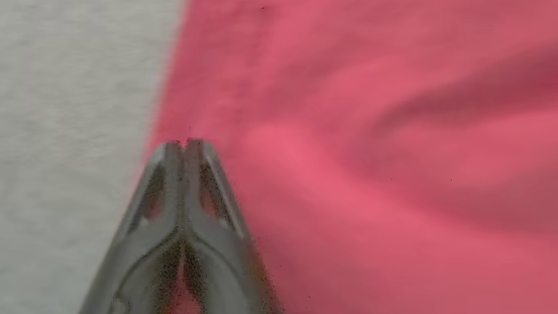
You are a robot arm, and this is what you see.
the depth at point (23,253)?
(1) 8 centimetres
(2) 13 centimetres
2
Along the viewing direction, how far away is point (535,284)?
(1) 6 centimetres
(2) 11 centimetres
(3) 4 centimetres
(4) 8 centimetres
4
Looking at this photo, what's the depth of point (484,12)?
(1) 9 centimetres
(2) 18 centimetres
1
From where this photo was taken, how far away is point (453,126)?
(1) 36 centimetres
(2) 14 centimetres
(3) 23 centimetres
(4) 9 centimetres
4
